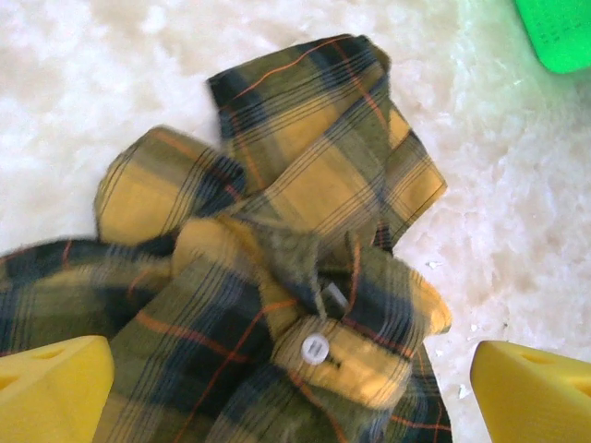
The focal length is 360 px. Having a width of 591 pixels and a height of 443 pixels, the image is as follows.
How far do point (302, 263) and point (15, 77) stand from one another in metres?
0.230

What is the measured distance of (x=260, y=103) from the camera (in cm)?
26.4

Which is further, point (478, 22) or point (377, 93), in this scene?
point (478, 22)

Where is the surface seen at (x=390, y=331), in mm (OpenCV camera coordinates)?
(49, 52, 177)

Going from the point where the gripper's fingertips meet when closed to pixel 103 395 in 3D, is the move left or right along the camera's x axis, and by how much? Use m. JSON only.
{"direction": "left", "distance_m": 0.048}

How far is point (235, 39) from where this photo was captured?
294mm

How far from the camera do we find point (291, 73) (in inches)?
10.75

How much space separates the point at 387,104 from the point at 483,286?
211 millimetres

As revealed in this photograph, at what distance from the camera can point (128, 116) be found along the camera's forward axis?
0.836ft

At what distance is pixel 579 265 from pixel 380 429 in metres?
0.356

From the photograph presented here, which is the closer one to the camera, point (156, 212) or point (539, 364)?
point (539, 364)

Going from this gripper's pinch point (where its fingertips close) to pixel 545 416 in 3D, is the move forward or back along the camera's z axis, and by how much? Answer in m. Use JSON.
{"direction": "back", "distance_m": 0.025}

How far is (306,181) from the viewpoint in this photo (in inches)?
9.51

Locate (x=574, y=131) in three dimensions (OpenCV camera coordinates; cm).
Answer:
(35.0, -11.4, 44.0)

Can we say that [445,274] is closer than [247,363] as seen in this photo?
No

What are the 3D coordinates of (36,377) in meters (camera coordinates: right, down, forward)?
(-0.048, 0.029, 0.069)

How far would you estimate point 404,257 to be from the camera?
1.052 feet

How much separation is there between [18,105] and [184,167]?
0.369 ft

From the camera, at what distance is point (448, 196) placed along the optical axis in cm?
35.0

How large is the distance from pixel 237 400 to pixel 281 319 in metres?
0.042

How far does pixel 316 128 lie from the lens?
0.916 ft

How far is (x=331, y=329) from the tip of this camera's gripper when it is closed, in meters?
0.082

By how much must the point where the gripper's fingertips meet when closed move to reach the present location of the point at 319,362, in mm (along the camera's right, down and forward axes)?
(13, 30, 74)

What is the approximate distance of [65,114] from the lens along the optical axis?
240 mm

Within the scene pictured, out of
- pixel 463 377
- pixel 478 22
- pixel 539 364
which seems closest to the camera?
pixel 539 364

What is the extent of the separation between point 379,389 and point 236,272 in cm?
8.8

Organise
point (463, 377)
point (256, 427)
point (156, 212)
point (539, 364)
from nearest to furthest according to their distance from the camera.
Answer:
point (539, 364) → point (256, 427) → point (156, 212) → point (463, 377)
